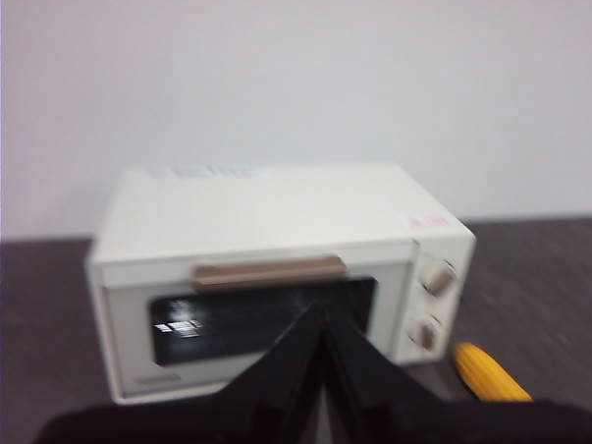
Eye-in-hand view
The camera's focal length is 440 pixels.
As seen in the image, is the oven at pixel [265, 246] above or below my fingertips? above
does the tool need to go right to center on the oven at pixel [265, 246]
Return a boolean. false
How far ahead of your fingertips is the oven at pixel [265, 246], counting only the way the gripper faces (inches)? 10
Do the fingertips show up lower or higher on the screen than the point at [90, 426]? higher
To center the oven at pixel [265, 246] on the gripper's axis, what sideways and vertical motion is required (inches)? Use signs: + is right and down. (-2, 3)
